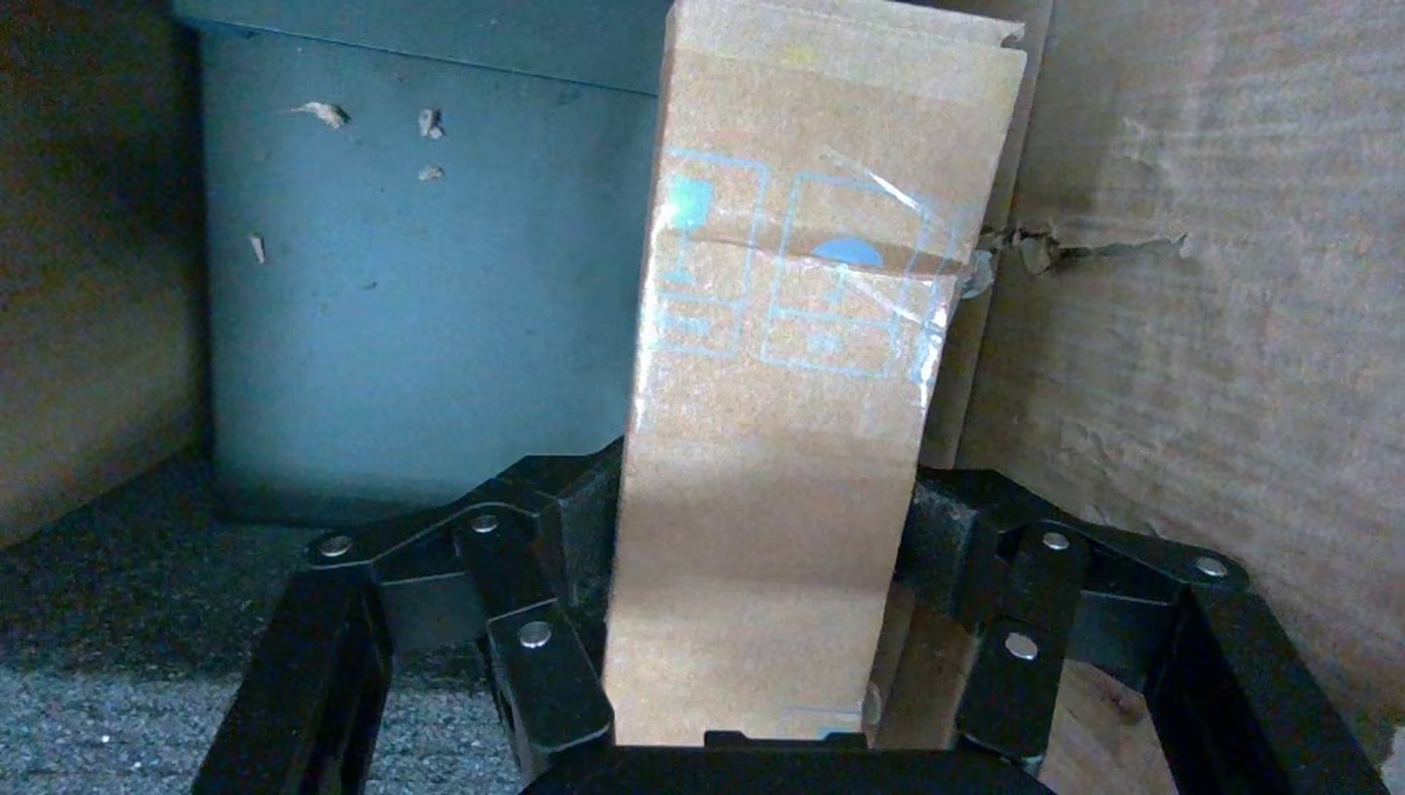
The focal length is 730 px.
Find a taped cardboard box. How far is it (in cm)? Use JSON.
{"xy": [835, 106], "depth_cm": 11.6}
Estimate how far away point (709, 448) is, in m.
0.129
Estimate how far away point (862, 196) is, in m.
0.119
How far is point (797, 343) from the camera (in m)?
0.125
